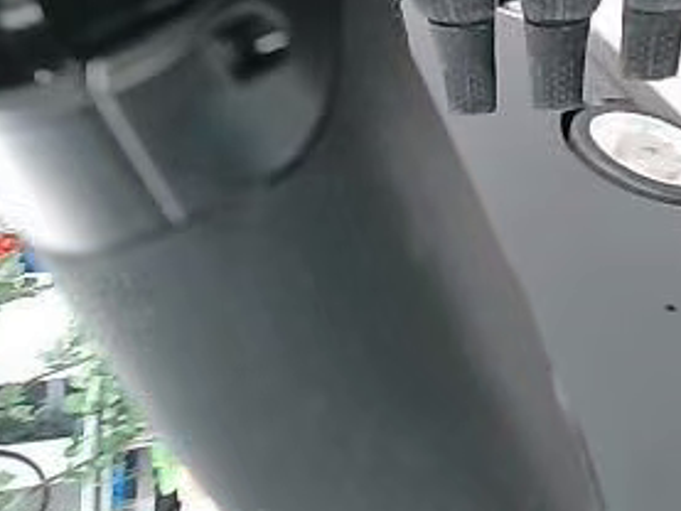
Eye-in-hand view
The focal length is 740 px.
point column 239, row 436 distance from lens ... 2.8 inches
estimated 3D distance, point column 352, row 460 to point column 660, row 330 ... 22.5 inches
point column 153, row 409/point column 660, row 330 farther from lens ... Point column 660, row 330
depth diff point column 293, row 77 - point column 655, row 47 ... -3.1 inches
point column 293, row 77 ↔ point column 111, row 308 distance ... 0.9 inches
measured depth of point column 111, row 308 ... 2.5 inches
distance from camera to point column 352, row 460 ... 2.8 inches
